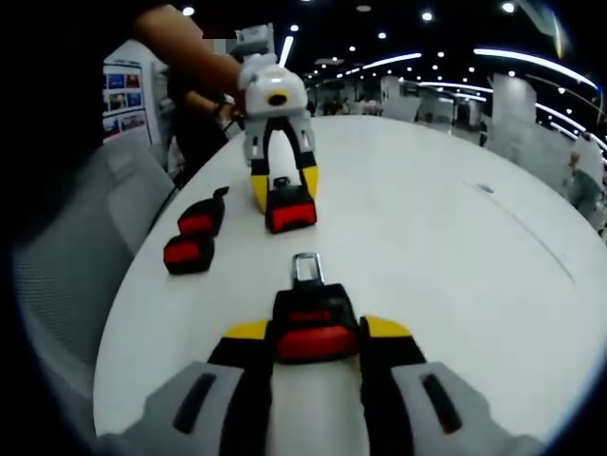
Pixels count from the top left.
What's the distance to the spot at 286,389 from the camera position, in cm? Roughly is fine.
I'd say 9 cm.
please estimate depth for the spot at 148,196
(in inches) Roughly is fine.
About 11 in.
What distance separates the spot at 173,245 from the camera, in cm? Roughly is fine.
16 cm from the camera.
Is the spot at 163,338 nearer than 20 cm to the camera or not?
Yes.
